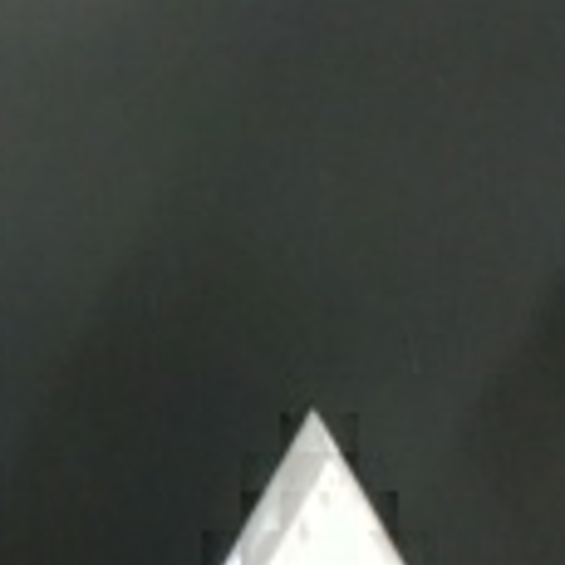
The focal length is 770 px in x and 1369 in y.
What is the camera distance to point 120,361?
0.438 feet

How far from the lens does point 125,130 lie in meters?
0.133

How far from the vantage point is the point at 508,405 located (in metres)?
0.137

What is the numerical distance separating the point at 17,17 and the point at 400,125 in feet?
0.216

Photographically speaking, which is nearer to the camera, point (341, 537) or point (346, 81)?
point (341, 537)

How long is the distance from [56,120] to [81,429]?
30mm

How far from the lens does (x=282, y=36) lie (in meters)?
0.134

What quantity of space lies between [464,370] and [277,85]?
43 mm

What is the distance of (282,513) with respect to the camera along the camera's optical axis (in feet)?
0.375

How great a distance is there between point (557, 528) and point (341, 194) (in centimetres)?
5.1

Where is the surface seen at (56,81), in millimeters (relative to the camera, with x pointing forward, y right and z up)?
(132, -39, 19)

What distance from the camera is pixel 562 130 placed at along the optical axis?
0.447 ft

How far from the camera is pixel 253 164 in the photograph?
0.440 feet

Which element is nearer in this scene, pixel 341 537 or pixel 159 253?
pixel 341 537

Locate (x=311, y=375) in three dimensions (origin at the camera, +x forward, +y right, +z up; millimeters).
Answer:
(135, 5, -9)

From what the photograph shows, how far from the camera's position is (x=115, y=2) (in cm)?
13.2

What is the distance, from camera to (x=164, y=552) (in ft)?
0.442

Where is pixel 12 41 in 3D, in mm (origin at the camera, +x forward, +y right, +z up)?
(132, -46, 23)

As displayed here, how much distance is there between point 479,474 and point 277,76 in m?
0.053

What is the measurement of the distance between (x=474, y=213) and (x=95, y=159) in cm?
6.5
